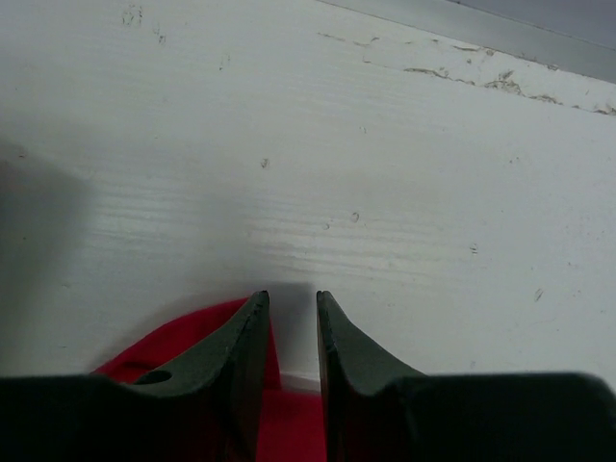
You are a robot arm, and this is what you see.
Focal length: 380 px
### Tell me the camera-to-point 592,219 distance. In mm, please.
194 mm

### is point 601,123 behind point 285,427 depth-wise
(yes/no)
yes

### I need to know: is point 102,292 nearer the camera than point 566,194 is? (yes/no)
yes

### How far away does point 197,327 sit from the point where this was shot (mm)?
143 mm

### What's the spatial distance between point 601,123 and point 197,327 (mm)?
223 mm

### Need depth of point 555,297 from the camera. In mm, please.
190 mm

